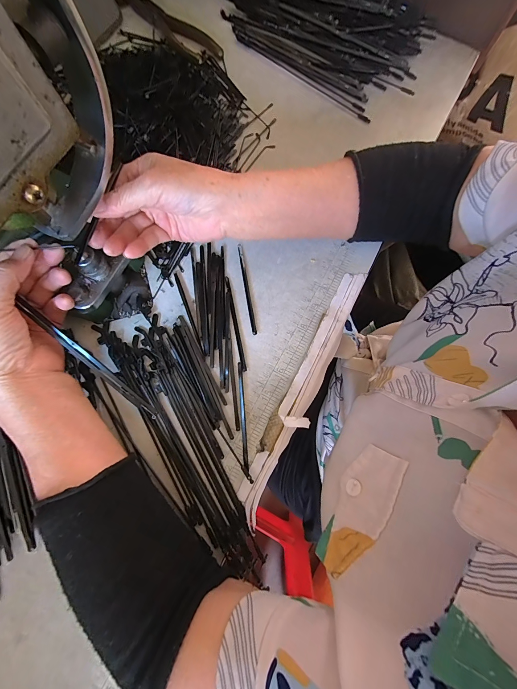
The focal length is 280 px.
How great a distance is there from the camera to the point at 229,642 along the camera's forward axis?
0.497 feet

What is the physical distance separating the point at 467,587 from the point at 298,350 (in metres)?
0.192

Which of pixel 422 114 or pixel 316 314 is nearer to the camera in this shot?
pixel 316 314

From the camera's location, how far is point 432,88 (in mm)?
350

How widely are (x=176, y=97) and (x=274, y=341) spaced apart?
298 millimetres

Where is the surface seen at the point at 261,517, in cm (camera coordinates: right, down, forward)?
(0.8, 47.0, 76.8)

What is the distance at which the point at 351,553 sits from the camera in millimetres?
185

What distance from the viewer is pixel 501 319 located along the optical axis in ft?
0.661

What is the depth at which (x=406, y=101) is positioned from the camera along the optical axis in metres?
0.344

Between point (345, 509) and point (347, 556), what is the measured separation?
0.036 metres

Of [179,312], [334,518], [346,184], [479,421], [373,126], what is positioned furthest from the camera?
[373,126]

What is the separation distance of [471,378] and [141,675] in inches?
10.85

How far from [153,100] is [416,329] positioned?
375 mm

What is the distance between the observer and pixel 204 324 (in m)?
0.284

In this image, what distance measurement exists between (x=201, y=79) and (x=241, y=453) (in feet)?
1.400

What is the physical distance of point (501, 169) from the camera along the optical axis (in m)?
0.215

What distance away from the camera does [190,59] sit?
339 millimetres

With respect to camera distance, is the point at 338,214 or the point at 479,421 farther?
the point at 338,214

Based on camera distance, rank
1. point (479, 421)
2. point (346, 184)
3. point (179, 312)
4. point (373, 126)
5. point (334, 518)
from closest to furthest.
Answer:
point (479, 421) < point (334, 518) < point (346, 184) < point (179, 312) < point (373, 126)

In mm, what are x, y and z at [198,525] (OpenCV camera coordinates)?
(-52, 156, 245)

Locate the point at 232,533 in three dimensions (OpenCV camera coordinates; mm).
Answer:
(-22, 162, 243)

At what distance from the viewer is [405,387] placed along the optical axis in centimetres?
24.0

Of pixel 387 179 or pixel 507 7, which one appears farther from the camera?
pixel 507 7
